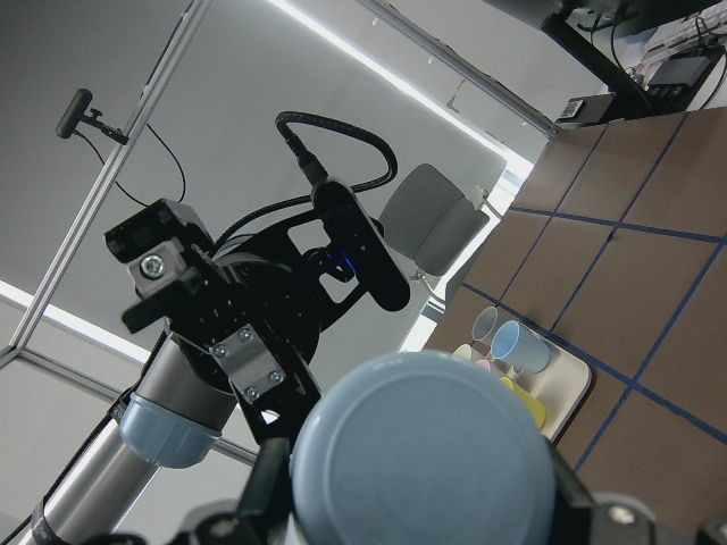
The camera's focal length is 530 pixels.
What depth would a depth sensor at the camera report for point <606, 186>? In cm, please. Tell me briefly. Roughly 107.5 centimetres from the viewpoint.
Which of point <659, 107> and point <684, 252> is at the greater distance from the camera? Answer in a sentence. Point <659, 107> is deeper.
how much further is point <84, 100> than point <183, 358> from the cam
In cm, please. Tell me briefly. Around 75.8 centimetres deeper.
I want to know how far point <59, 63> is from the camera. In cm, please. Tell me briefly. Approximately 216.4 centimetres.
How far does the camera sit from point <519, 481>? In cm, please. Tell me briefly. Roughly 11.6 centimetres from the viewpoint.
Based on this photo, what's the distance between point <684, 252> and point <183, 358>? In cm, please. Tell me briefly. Roughly 74.2 centimetres.
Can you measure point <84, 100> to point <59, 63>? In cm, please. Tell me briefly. Just about 130.0 centimetres.
